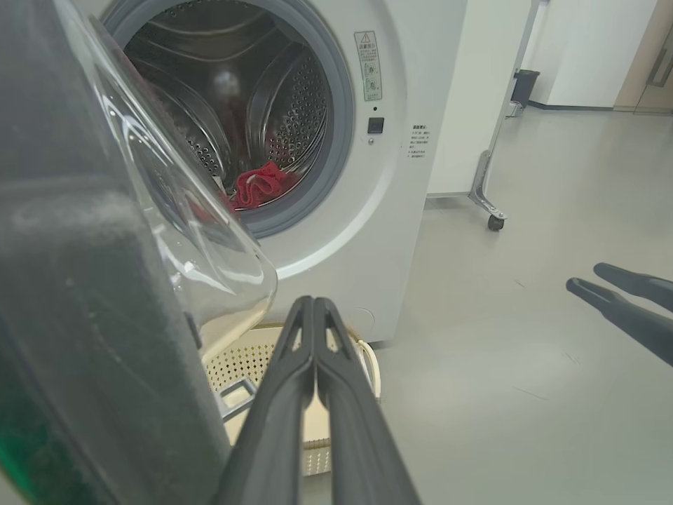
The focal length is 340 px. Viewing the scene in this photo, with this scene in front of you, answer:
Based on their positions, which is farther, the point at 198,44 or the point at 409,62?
the point at 198,44

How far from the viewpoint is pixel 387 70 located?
435mm

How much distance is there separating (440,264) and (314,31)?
910mm

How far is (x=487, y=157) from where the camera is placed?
1.244 m

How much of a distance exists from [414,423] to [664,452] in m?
0.568

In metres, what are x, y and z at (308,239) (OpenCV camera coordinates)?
(-0.046, -0.021, 0.551)

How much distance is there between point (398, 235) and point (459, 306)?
548 mm

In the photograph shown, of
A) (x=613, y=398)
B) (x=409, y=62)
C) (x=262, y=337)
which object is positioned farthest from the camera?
(x=613, y=398)

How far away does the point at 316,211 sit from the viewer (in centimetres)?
52.7

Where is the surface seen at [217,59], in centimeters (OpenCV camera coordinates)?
(-23.1, -37.6, 65.5)

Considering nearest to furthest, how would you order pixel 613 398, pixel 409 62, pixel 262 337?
pixel 409 62, pixel 262 337, pixel 613 398

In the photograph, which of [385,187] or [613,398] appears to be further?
[613,398]

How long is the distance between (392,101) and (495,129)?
2.929 feet

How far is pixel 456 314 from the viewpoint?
97.9 centimetres

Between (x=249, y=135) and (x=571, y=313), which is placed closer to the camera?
(x=249, y=135)

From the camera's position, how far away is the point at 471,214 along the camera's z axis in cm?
156.1

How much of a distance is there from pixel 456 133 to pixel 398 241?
0.760 metres

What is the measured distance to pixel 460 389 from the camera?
759mm

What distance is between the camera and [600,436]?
73.0cm

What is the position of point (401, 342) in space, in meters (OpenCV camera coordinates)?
(0.158, 0.221, 0.838)

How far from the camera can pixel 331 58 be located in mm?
415

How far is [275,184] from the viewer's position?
22.35 inches

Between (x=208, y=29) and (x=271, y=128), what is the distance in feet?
0.684
